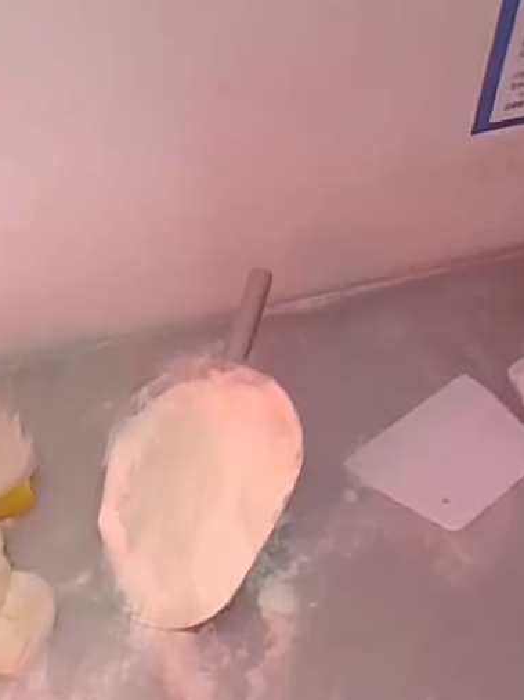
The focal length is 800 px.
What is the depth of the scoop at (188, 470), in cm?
63.4
